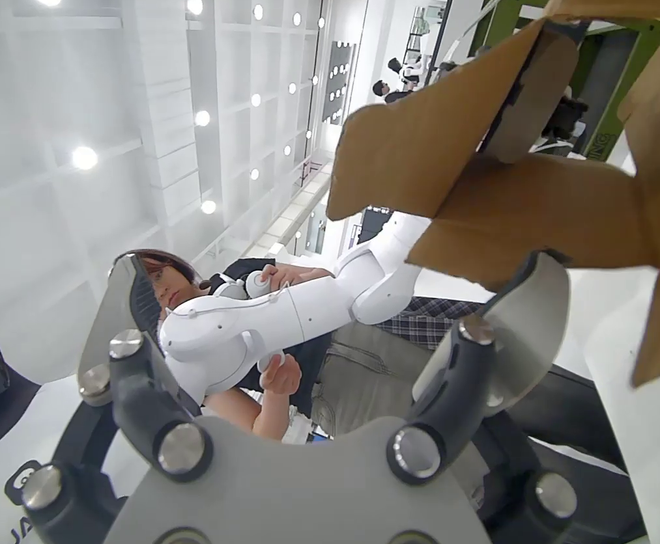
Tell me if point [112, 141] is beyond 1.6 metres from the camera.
yes
